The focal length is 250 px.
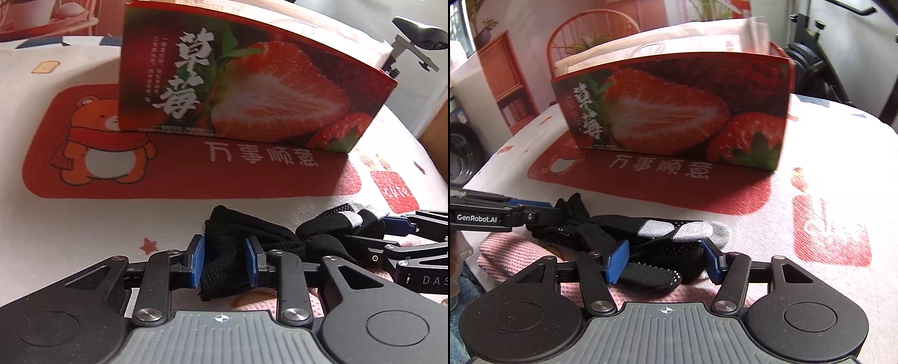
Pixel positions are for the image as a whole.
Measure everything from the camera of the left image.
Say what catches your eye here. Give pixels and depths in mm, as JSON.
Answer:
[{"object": "red bear mat", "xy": [110, 164], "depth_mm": 204}]

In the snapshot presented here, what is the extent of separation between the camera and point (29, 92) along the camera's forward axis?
0.233 metres

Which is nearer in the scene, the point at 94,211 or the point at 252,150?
the point at 94,211

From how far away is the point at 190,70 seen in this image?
19.7 centimetres

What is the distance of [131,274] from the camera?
0.294 feet

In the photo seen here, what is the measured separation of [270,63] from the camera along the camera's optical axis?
0.204 m

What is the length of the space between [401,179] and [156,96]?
385 millimetres

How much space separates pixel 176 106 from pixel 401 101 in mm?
1205

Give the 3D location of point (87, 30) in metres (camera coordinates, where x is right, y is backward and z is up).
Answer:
(-0.428, -0.591, 0.476)

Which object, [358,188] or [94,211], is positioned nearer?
[94,211]

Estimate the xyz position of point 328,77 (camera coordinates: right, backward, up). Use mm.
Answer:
(106, -223, 106)

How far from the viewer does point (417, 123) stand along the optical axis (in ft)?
3.034

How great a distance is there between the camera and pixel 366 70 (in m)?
0.219

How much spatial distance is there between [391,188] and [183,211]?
300 mm

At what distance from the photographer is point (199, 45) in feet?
0.592

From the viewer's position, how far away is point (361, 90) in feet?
0.786

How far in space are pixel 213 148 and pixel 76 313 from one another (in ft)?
0.706
